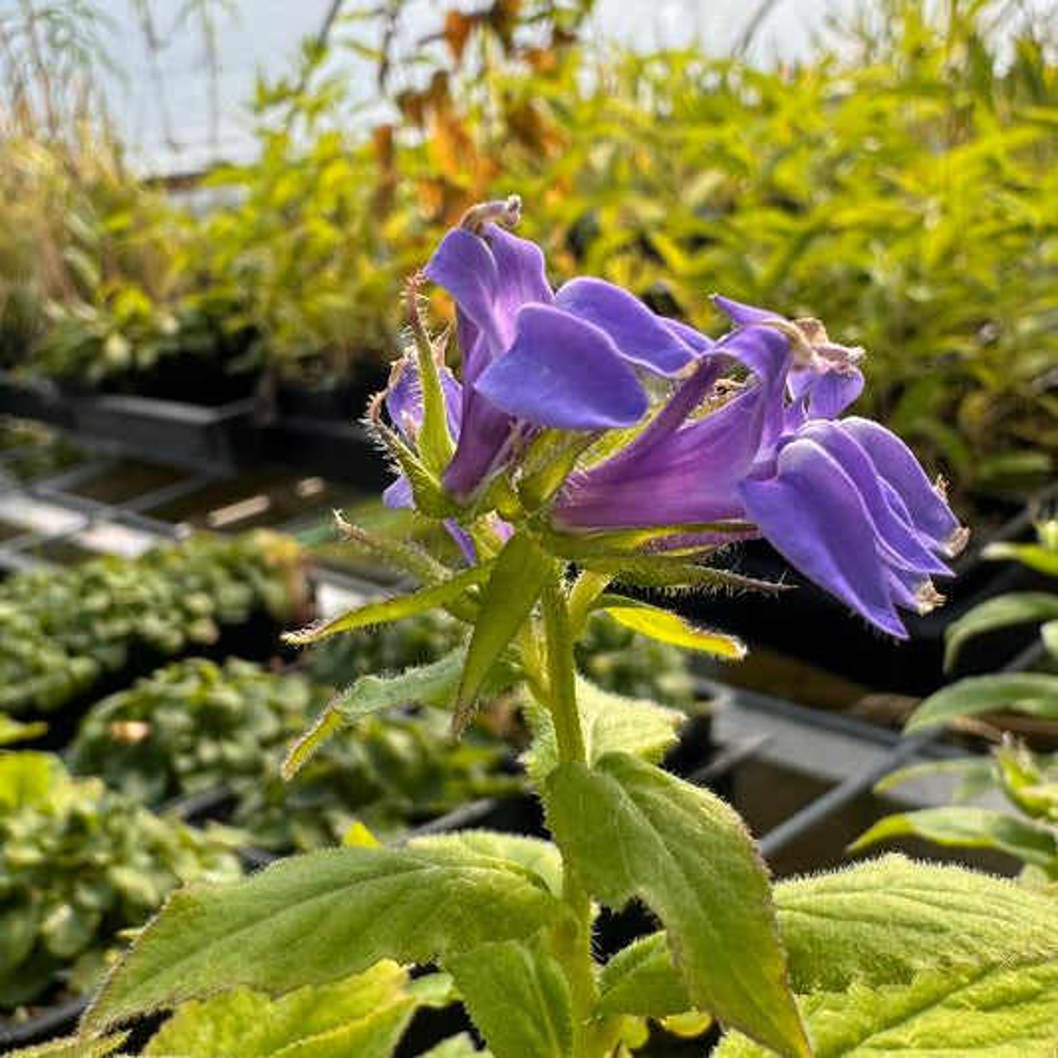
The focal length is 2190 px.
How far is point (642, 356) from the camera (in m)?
0.171
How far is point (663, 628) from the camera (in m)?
0.198
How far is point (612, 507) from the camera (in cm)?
18.0
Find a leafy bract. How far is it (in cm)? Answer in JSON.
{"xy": [324, 924], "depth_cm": 18.2}
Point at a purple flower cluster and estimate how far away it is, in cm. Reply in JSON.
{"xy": [683, 425], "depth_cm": 18.2}
